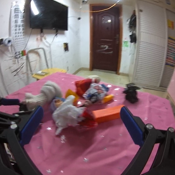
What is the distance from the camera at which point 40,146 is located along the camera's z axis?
14.1 centimetres

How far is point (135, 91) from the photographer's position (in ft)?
0.926

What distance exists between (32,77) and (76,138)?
1215mm

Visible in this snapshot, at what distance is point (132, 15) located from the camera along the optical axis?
135.7 cm

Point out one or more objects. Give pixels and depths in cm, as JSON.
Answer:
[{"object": "orange box", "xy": [107, 113], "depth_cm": 21.0}, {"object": "black crumpled bag", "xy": [131, 93], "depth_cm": 27.7}, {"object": "red wrapper", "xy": [87, 117], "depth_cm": 17.0}, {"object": "wall television", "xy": [48, 12], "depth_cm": 94.4}, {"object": "white tissue", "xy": [68, 114], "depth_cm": 16.8}, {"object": "dark door", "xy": [105, 41], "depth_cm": 232.4}]

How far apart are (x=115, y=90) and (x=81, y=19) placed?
261.3 cm

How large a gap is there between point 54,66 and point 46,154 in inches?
64.14

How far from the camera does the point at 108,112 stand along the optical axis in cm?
21.2

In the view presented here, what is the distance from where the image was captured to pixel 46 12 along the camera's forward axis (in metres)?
0.912

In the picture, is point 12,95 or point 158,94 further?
point 158,94

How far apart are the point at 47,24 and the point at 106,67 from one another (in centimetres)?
201.4

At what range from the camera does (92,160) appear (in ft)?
0.419

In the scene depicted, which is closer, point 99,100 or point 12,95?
point 99,100

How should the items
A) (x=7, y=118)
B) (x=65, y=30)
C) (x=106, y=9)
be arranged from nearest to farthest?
(x=7, y=118) < (x=65, y=30) < (x=106, y=9)

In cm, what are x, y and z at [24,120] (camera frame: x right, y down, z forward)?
(-6.1, 3.4, 7.1)

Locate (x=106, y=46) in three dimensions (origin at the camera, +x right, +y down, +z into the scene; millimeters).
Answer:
(559, -1149, 2379)

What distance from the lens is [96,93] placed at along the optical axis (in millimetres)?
255

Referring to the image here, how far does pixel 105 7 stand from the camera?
1.780 meters
